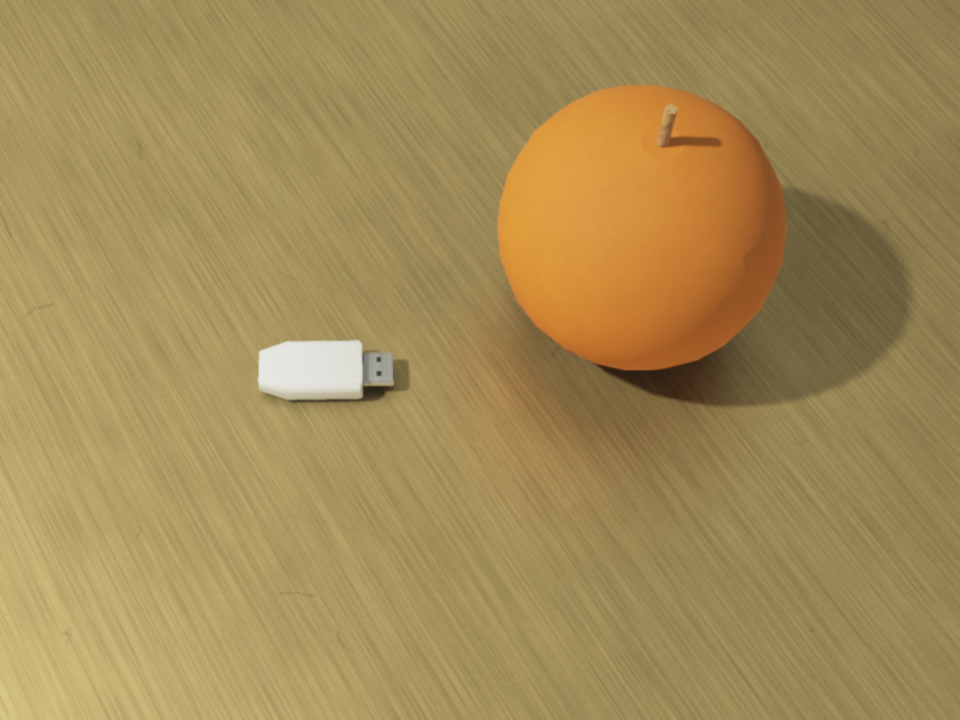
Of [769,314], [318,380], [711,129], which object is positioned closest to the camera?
[711,129]

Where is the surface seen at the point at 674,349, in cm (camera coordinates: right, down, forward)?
(4.0, -0.2, 30.4)

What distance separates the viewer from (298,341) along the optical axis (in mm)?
326

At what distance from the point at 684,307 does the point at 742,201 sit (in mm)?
24

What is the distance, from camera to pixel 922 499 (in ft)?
1.054

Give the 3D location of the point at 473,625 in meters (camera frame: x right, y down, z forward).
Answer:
(-0.001, 0.054, 0.300)

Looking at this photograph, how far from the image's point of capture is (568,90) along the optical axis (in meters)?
0.378

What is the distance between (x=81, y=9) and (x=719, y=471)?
204 millimetres

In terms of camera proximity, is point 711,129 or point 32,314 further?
point 32,314

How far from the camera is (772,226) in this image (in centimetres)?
30.2

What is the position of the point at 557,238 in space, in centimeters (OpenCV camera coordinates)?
(1.6, -2.5, 29.6)

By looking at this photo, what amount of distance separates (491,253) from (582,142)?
0.057 meters

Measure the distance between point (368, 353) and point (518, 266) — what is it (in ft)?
0.140

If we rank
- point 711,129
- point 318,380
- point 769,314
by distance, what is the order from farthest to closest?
point 769,314 → point 318,380 → point 711,129

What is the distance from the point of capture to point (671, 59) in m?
0.386

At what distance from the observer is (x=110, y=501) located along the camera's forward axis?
309 millimetres

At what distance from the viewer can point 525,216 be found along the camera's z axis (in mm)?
303

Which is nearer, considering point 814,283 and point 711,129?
point 711,129

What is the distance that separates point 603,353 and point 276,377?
72 millimetres

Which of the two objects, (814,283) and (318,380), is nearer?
(318,380)

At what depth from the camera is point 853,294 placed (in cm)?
34.9

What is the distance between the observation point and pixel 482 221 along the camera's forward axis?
35.4 centimetres

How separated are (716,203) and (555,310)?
4.0 cm
